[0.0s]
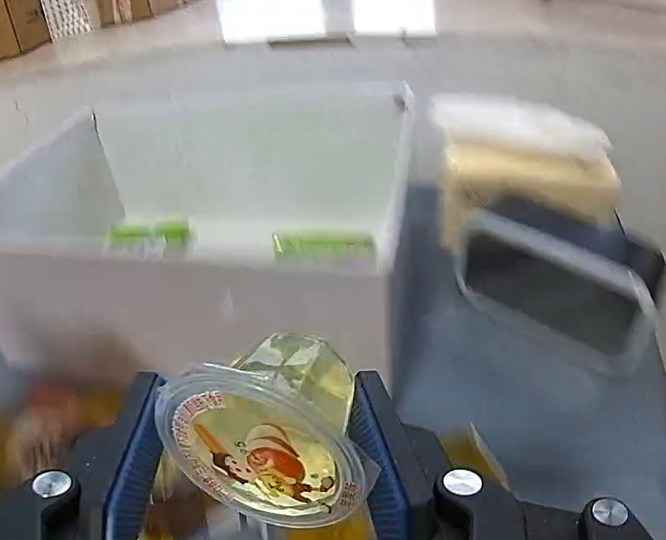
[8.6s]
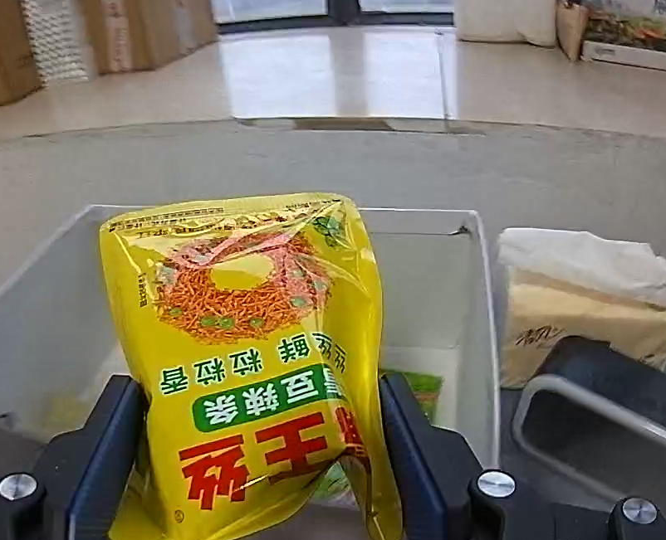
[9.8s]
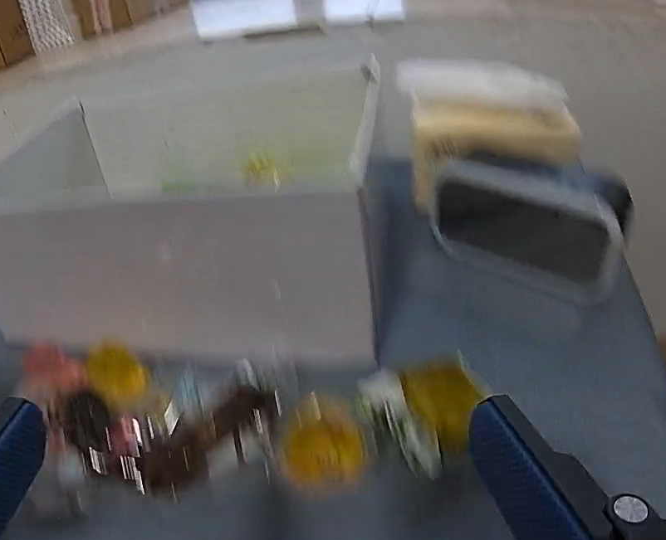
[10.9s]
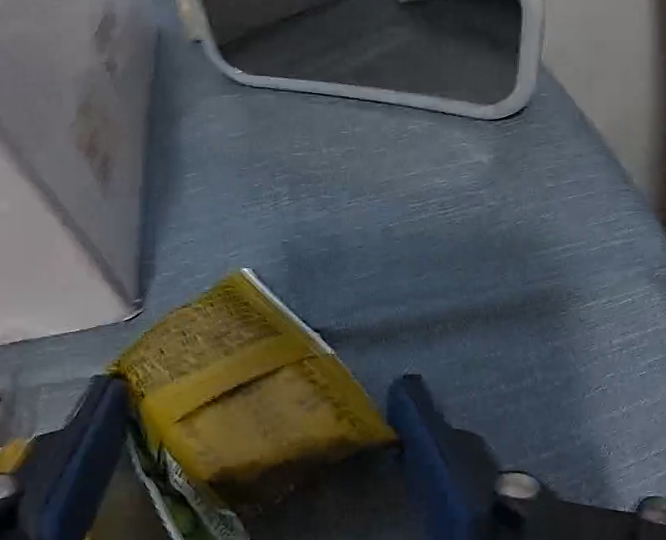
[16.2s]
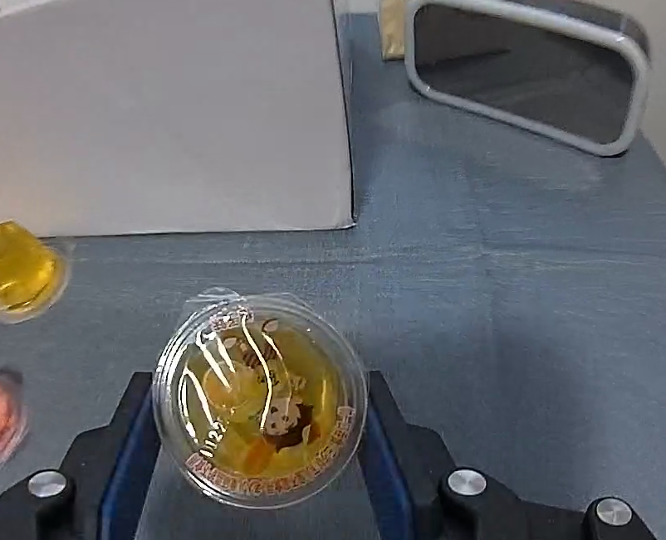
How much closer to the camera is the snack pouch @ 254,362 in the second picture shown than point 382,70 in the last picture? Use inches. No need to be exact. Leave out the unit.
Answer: 8
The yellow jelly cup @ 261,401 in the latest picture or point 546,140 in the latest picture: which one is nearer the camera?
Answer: yellow jelly cup @ 261,401 in the latest picture
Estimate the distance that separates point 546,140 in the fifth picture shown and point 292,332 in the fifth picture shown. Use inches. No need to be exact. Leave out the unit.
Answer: 8
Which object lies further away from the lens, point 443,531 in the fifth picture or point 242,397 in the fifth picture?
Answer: point 242,397 in the fifth picture
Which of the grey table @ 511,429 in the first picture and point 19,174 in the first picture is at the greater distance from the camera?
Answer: point 19,174 in the first picture
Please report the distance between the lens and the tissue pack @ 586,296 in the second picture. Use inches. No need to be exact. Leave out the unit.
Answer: 12
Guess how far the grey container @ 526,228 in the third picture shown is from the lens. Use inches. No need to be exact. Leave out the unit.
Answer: 12
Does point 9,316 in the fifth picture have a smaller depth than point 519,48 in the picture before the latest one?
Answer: No.
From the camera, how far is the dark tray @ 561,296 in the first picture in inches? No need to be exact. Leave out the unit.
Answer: 11
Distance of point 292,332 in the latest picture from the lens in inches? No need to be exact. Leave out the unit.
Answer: 4
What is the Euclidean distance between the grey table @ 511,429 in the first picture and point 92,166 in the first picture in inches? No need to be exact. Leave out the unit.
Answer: 16
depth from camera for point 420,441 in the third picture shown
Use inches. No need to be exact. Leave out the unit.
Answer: 9
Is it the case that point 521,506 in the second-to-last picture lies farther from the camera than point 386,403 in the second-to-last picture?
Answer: No.
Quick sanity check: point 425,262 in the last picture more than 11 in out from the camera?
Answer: No.
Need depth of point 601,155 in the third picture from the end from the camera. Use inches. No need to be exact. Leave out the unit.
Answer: 21
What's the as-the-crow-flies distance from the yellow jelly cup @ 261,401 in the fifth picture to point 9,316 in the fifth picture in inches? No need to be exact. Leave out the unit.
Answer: 6
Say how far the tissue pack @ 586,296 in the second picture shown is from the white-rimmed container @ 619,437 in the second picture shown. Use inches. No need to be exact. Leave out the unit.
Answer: 4
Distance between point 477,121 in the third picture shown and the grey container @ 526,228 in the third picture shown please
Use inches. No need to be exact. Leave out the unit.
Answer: 4
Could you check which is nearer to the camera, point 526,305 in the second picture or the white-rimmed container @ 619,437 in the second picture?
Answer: white-rimmed container @ 619,437 in the second picture
